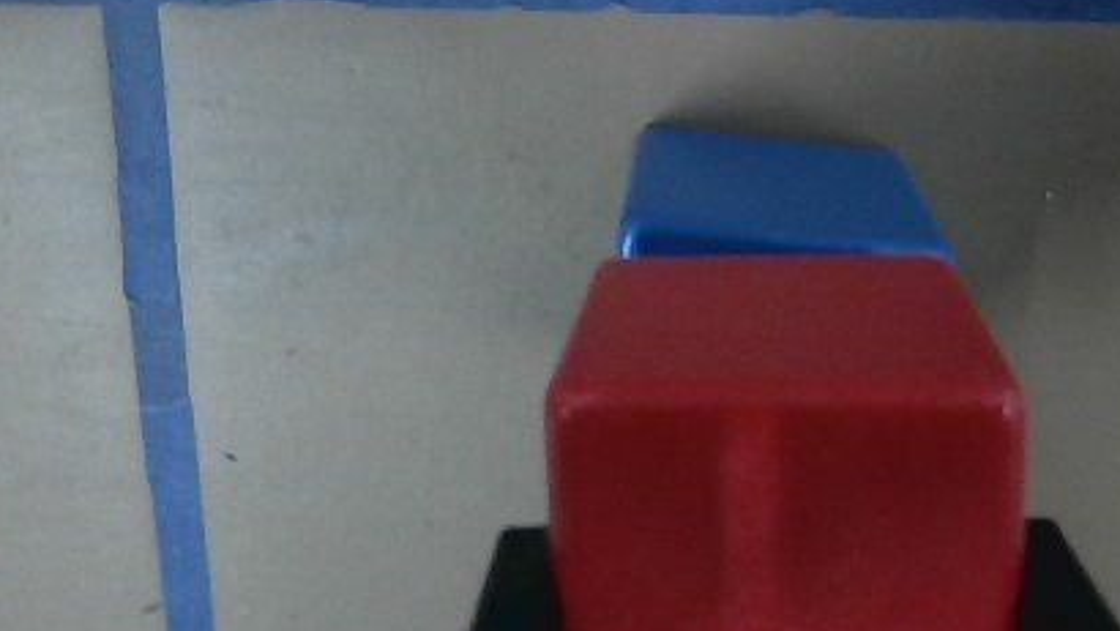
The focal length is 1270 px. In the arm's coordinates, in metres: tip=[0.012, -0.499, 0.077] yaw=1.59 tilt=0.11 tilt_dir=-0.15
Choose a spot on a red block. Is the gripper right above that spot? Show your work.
Red block: pixel (782, 547)
Going straight down, the gripper lands at: (773, 591)
Offset right in the image: about -0.001 m
Offset up in the image: about 0.018 m
Image right, in the arm's axes = (cos(yaw), sin(yaw)) = (cos(1.59), sin(1.59)) = (-0.019, 1.000)
Image up, in the arm's axes = (-sin(yaw), cos(yaw)) = (-1.000, -0.019)
Move = offset right * image right + offset up * image up = -0.001 * (-0.019, 1.000) + 0.018 * (-1.000, -0.019) = (-0.018, -0.001) m
Target = tip + move = (0.012, -0.499) + (-0.018, -0.001) = (-0.006, -0.500) m
Length of the move = sqrt((-0.018)^2 + (-0.001)^2) = 0.018 m
Lined up (within 0.02 m)? 0.018 < 0.02, so yes
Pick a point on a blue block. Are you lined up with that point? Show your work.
Blue block: pixel (771, 195)
Going straight down, the gripper lands at: (773, 591)
Offset right in the image: about 0.002 m
Offset up in the image: about 0.038 m
Image right, in the arm's axes = (cos(yaw), sin(yaw)) = (cos(1.59), sin(1.59)) = (-0.019, 1.000)
Image up, in the arm's axes = (-sin(yaw), cos(yaw)) = (-1.000, -0.019)
Move = offset right * image right + offset up * image up = 0.002 * (-0.019, 1.000) + 0.038 * (-1.000, -0.019) = (-0.038, 0.001) m
Target = tip + move = (0.012, -0.499) + (-0.038, 0.001) = (-0.026, -0.498) m
Length of the move = sqrt((-0.038)^2 + 0.001^2) = 0.038 m
Lined up (within 0.02 m)? 0.038 >= 0.02, so no
